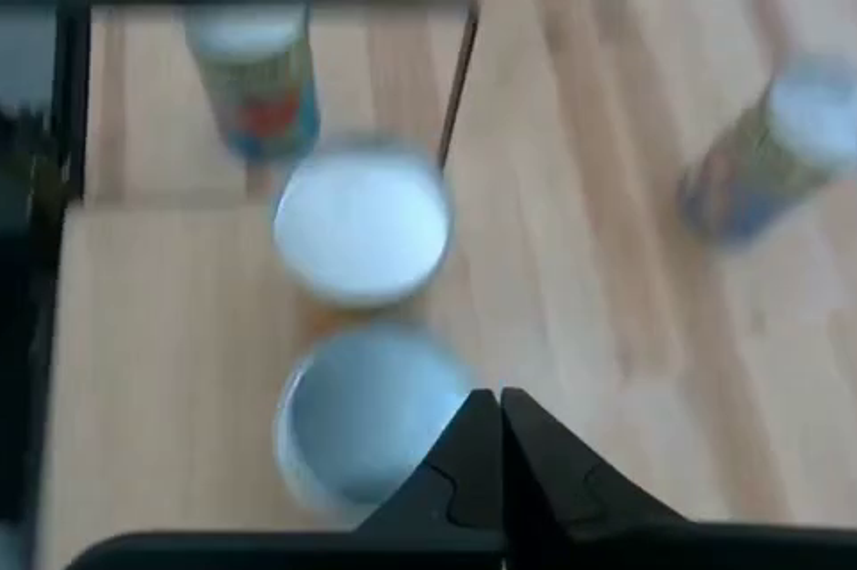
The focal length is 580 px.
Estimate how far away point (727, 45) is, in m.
0.476
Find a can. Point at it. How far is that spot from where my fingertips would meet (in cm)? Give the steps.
Where the fingertips would meet: at (490, 416), depth: about 10.9 cm
Can: at (806, 136), depth: about 32.7 cm
Ahead = object depth - fingertip depth = 32.7 - 10.9 = 21.8 cm
Right of the fingertips: about 20.1 cm
Down from the fingertips: about -12.2 cm
Distance = sqrt(ahead^2 + right^2 + down^2) = sqrt(21.8^2 + 20.1^2 + (-12.2)^2) = 32.1 cm
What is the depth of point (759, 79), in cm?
46.7
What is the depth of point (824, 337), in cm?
39.4
